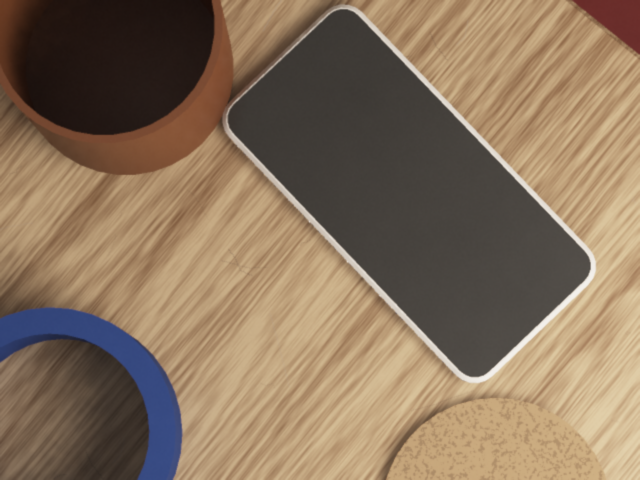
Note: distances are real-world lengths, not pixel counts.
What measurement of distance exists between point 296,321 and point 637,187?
0.148 metres

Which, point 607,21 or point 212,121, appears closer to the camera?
point 212,121

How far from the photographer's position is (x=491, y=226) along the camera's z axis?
108.5 centimetres

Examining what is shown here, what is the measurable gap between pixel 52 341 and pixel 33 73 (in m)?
0.108

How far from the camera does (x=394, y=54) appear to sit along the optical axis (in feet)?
3.580

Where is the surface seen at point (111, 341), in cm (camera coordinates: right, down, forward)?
(-8.0, 3.9, 104.2)

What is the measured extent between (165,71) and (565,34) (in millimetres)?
162

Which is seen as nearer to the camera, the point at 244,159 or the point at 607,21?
the point at 244,159

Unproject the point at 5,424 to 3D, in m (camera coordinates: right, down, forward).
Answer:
(-0.126, 0.074, 1.088)

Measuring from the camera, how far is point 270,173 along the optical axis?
1088mm

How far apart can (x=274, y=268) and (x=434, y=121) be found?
0.087 metres

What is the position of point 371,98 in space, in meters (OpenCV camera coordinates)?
(0.021, -0.057, 1.090)

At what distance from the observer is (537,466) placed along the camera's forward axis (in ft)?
3.549

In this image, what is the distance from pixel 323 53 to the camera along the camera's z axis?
1.091m

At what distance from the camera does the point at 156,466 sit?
1038 millimetres

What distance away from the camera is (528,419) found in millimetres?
1083

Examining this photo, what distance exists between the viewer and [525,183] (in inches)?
42.84

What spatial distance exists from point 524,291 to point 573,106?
79 mm

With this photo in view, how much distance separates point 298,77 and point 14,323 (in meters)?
0.153

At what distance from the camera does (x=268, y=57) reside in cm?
109.9

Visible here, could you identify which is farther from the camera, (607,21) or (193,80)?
(607,21)
